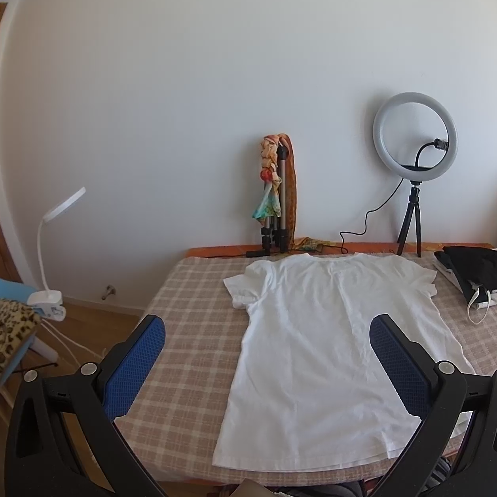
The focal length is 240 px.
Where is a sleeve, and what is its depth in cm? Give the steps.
Location: (247, 287)
Edges: (231, 296), (270, 273)
Apparent span = sqrt((270 - 231)^2 + (296 - 273)^2) = 45 px
True span: about 10.3 cm
Depth = focal length * true span / apparent span = 240 * 10.3 / 45 = 54.9 cm
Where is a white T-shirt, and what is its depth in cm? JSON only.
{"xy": [312, 399], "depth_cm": 29.3}
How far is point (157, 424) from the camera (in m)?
0.26
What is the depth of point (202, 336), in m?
0.43
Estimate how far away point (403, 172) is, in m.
0.58
